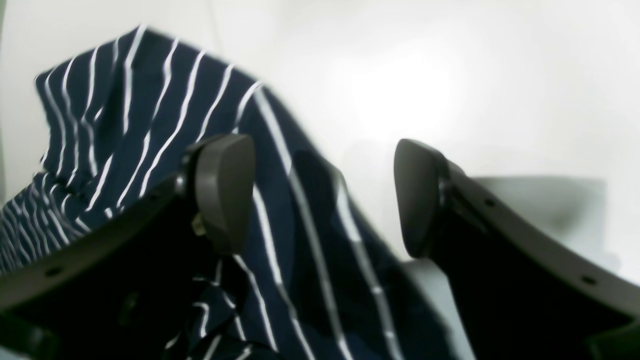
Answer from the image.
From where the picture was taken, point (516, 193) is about 11cm away.
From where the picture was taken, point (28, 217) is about 33cm away.
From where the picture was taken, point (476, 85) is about 11cm away.
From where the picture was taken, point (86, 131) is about 25cm away.
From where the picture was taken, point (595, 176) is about 10cm away.
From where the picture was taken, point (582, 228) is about 10cm away.
